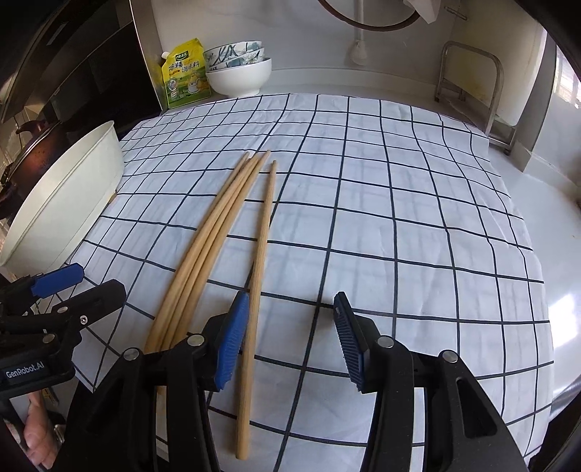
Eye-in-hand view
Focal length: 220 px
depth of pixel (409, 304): 11.9cm
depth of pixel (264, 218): 16.5cm
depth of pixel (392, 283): 12.9cm
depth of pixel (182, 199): 19.3cm
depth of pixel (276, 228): 16.1cm
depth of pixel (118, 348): 11.2cm
